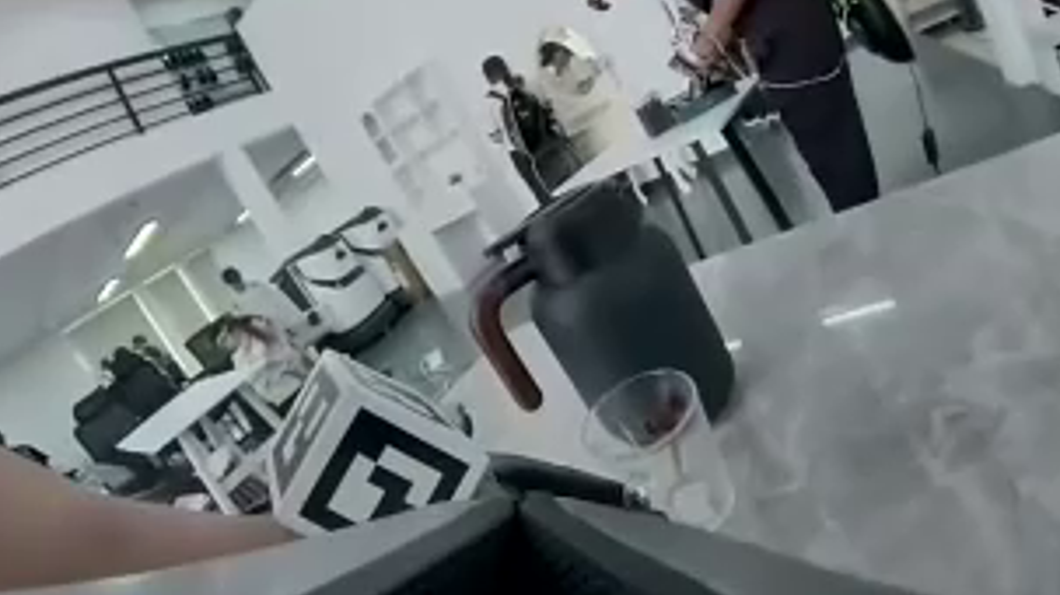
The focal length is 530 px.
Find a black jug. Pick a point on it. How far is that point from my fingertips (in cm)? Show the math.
Where the fingertips would meet: at (491, 489), depth ≈ 10.7 cm
Black jug: at (613, 292), depth ≈ 38.3 cm
Forward = object depth − fingertip depth = 38.3 − 10.7 = 27.6 cm
Right of the fingertips ≈ 7.3 cm
Down from the fingertips ≈ -1.5 cm
Total distance = √(forward² + right² + down²) = √(27.6² + 7.3² + (-1.5)²) = 28.6 cm
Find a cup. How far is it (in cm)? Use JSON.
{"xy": [652, 456], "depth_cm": 28.4}
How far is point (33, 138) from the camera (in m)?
3.568
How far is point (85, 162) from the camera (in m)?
3.763
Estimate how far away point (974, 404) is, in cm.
27.3
